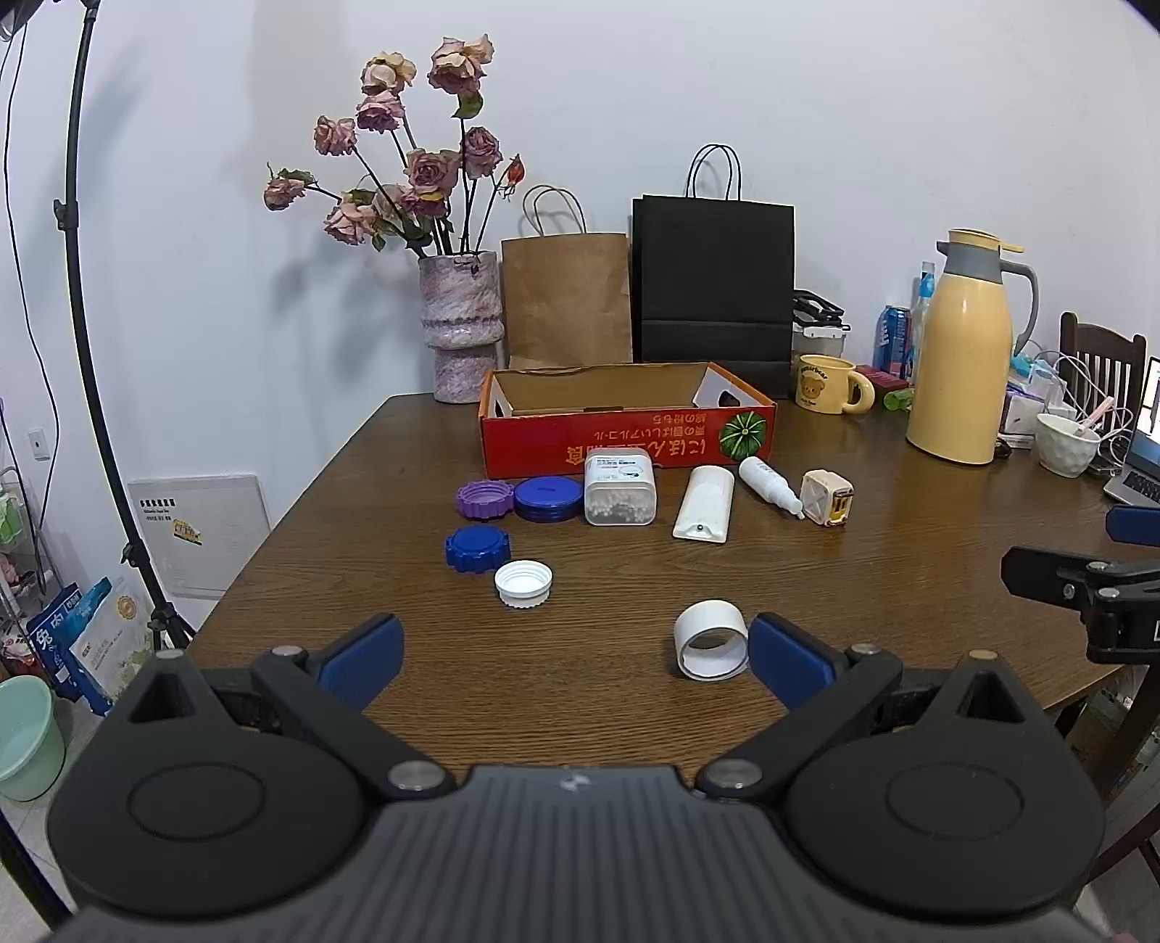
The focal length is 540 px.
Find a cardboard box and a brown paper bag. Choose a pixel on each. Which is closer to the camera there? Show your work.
Cardboard box: pixel (690, 414), depth ≈ 57.5 cm
Brown paper bag: pixel (565, 286), depth ≈ 83.8 cm
Comparison: 57.5 < 83.8
Closer to the camera: cardboard box
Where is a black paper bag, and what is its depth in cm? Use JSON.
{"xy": [710, 263], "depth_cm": 78.5}
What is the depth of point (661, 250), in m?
0.78
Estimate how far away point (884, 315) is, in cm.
90.3
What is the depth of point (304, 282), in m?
0.86
